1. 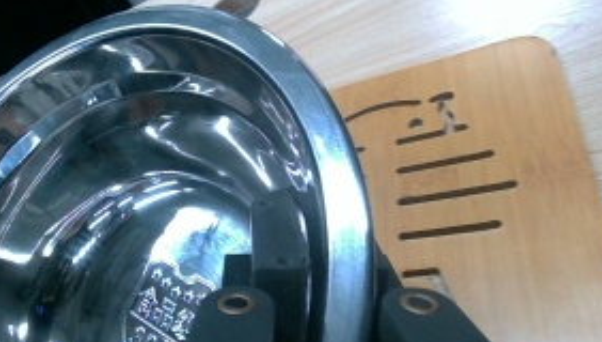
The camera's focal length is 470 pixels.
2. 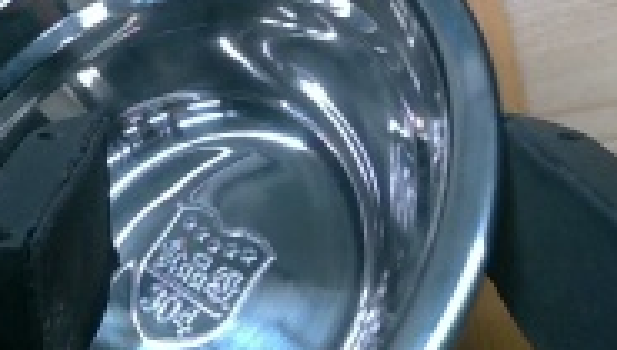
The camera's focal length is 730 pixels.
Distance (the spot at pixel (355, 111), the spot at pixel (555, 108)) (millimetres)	46
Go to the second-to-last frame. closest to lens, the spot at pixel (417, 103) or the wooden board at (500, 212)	wooden board at (500, 212)
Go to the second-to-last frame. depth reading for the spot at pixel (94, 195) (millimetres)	181
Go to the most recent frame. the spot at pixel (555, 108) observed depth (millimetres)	158
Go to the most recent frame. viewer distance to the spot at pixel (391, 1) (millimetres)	121
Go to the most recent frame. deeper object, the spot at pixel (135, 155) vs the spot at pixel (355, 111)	spot at pixel (135, 155)
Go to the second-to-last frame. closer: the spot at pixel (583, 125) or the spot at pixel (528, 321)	spot at pixel (528, 321)
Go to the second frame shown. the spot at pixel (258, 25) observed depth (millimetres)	162
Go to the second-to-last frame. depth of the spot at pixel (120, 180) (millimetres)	181
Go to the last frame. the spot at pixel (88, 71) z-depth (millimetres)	174
